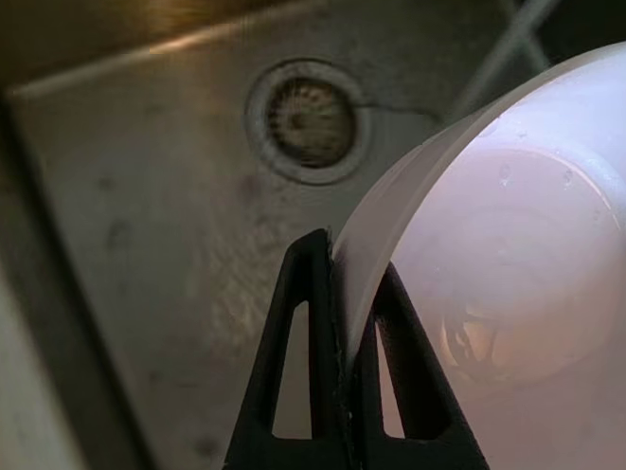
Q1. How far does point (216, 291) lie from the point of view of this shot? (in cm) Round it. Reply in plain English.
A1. From the viewpoint of this photo, point (216, 291) is 50 centimeters away.

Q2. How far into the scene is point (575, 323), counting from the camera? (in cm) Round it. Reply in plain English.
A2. From the viewpoint of this photo, point (575, 323) is 20 centimeters away.

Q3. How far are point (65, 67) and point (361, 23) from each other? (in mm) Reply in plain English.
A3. distance from point (65, 67) to point (361, 23) is roughly 265 millimeters

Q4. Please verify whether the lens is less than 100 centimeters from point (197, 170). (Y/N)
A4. Y

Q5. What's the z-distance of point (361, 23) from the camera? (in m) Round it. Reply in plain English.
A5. The z-distance from the camera to point (361, 23) is 0.59 meters.

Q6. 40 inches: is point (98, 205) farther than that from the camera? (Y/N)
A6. N

